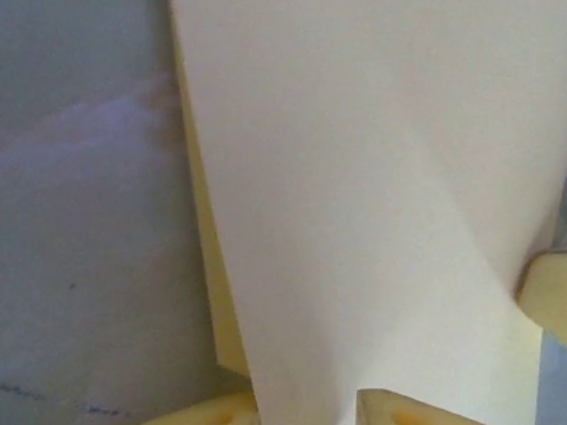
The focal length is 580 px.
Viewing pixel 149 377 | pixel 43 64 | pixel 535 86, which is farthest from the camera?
pixel 535 86

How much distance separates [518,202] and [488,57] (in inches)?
1.48

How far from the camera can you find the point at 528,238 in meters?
0.14

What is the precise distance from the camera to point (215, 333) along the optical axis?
8.8 cm

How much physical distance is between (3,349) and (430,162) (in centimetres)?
7.5

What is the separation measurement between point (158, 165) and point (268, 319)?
0.03m

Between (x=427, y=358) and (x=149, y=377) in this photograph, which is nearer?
(x=149, y=377)

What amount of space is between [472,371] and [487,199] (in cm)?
4.5

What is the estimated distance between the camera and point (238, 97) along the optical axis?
0.257ft

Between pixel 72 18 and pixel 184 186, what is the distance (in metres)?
0.03

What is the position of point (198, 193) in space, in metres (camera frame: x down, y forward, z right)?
(-0.003, 0.079, -0.012)

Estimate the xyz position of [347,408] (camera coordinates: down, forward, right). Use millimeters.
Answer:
(38, 111, 12)

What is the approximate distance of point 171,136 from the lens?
0.07m

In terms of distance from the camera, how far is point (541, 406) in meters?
0.17

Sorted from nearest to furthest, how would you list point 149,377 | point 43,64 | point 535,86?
1. point 43,64
2. point 149,377
3. point 535,86

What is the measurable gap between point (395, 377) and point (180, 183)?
2.65 inches

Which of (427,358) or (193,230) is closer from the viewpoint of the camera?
(193,230)

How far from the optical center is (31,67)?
6.3cm

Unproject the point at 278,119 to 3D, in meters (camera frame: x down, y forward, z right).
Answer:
(-0.014, 0.083, -0.001)

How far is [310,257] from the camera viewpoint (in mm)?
94

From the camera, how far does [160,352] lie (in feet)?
0.27

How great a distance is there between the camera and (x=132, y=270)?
7.7cm

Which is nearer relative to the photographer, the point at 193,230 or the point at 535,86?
the point at 193,230
